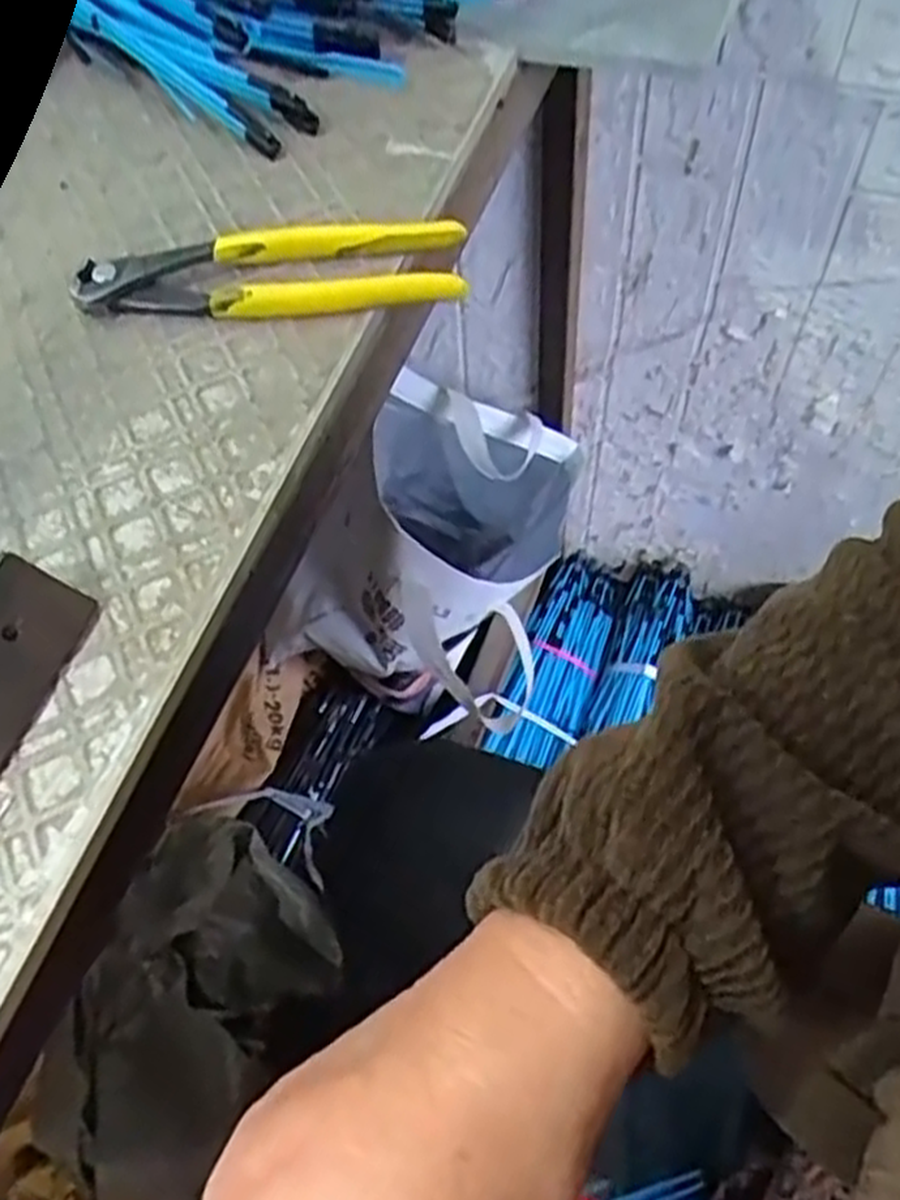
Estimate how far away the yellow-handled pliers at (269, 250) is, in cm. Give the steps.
Opposite edges: (70, 293), (464, 224)
True size across the view ≈ 17.0 cm
Size in the image = sqrt((464 - 70)^2 + (293 - 224)^2) = 400 px
Focal length ≈ 940 px
Depth = focal length * true size / size in the image = 940 * 17.0 / 400 = 40.0 cm
